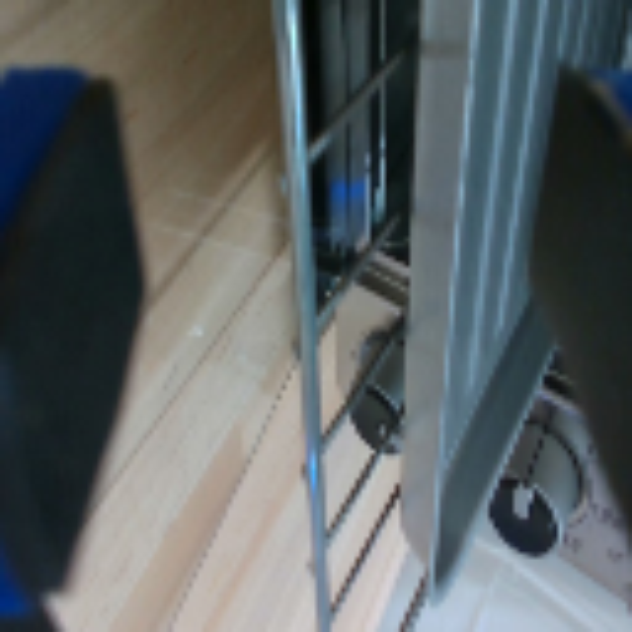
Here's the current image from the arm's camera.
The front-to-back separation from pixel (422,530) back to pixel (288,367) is one hundred forty-one millimetres.
